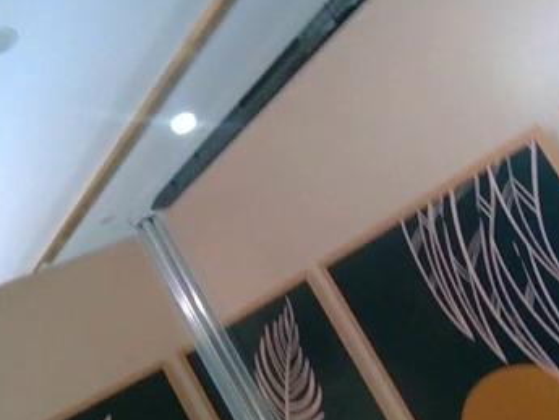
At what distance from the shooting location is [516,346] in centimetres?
66.2

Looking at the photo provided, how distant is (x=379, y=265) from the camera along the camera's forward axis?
0.753 meters

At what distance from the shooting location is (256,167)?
0.847m

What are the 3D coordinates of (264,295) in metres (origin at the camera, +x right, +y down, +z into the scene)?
(-0.022, 0.123, 0.909)

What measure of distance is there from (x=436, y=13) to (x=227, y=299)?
0.520 meters

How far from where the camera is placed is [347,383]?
842 mm

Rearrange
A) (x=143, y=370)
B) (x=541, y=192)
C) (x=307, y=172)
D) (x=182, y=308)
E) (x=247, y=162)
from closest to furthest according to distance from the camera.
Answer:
1. (x=541, y=192)
2. (x=307, y=172)
3. (x=247, y=162)
4. (x=143, y=370)
5. (x=182, y=308)

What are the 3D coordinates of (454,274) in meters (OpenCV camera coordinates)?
(0.182, 0.069, 0.689)

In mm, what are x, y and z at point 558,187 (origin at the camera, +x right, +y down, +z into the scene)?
(246, -19, 593)

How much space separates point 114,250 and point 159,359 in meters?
0.183

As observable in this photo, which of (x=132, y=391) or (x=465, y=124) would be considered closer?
(x=465, y=124)

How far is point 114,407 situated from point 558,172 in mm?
639

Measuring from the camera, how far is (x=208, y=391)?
972 millimetres

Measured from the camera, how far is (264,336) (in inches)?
36.69

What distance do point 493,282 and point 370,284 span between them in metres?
0.154

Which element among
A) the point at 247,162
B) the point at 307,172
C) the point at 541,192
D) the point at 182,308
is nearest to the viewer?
the point at 541,192

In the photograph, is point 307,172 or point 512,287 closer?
point 512,287

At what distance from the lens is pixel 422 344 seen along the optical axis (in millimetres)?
742

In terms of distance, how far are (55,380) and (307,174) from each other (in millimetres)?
442

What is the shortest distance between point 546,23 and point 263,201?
16.04 inches

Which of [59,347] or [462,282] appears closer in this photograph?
[462,282]

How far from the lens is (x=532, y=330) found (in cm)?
64.6

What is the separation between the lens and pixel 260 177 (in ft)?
2.778
